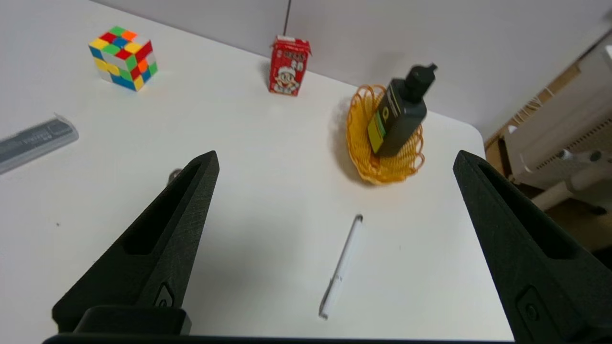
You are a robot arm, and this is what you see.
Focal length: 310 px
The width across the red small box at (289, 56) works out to 0.053 meters.
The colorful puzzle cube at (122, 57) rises 0.057 meters from the tabletop.
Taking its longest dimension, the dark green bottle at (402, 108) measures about 0.133 meters.
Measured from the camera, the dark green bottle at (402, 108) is 0.382 meters away.
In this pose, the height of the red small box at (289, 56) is 0.090 meters.
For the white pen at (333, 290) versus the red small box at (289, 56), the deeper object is the red small box.
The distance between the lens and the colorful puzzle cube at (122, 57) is 0.409 meters.
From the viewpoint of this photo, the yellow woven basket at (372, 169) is 0.425 meters away.
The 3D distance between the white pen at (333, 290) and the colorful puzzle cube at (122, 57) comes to 0.401 meters.
